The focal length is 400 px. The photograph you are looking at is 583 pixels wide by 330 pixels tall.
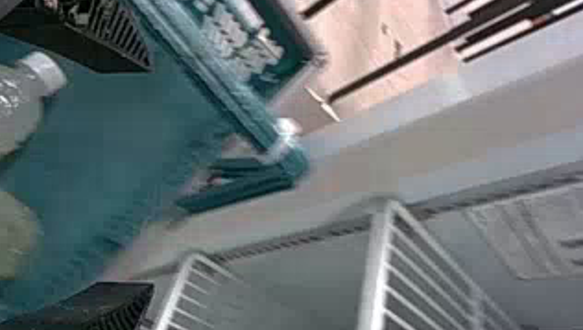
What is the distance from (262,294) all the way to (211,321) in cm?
8.2

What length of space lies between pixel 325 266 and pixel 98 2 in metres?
0.378

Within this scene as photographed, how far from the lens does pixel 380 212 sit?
31.3 cm

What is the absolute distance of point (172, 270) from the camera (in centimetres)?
56.5

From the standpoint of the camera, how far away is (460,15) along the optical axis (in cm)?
294.7

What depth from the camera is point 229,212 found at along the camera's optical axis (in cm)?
41.4

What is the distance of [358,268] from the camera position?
0.444 m

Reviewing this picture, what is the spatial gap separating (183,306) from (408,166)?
1.182 feet

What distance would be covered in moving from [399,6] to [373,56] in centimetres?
64.4

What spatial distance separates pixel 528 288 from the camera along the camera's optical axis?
1.313ft

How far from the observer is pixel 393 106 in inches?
11.29

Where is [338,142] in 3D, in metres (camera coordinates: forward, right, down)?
(0.307, 0.036, -0.017)

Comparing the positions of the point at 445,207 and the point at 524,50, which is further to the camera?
the point at 445,207

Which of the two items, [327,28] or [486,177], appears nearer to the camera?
[486,177]

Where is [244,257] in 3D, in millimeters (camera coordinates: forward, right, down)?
(494, -58, 114)

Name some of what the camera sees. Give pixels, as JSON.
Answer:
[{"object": "white cap", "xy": [43, 70]}]

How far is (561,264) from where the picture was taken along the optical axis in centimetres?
35.4

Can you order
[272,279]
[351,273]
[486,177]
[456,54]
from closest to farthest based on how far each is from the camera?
1. [486,177]
2. [351,273]
3. [272,279]
4. [456,54]
